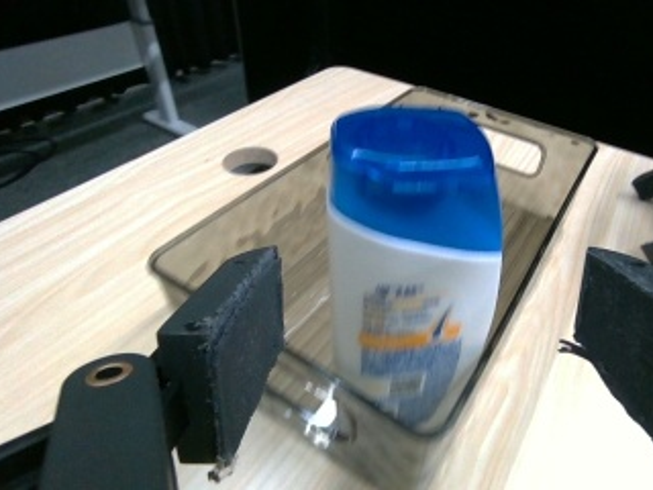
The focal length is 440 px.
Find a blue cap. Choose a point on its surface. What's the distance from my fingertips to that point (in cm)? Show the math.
Where the fingertips would meet: at (429, 274), depth ~ 11.4 cm
Blue cap: at (415, 178), depth ~ 12.8 cm
Ahead = object depth - fingertip depth = 12.8 - 11.4 = 1.4 cm
Right of the fingertips ~ -0.3 cm
Down from the fingertips ~ -2.7 cm
Distance = sqrt(ahead**2 + right**2 + down**2) = sqrt(1.4**2 + (-0.3)**2 + (-2.7)**2) = 3.1 cm
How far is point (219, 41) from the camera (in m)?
2.150
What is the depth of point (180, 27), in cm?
195.6
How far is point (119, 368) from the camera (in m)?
0.064
